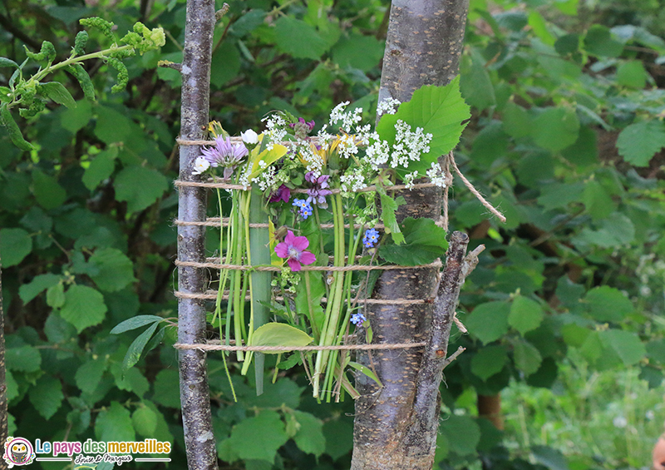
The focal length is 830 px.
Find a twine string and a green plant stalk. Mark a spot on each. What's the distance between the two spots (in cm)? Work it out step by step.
Twine string: pixel (295, 348), depth: about 61.6 cm
Green plant stalk: pixel (258, 276), depth: about 62.7 cm
Gap across the image: about 6.0 cm
Depth gap = 62.7 - 61.6 = 1.1 cm
Total distance = sqrt(gap across the image^2 + depth gap^2) = sqrt(6.0^2 + 1.1^2) = 6.1 cm
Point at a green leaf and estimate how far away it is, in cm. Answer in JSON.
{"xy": [431, 119], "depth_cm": 60.9}
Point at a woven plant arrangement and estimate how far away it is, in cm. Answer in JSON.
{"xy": [321, 228], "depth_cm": 63.3}
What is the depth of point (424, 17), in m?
0.646
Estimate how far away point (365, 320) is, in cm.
63.6
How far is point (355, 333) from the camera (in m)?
0.656
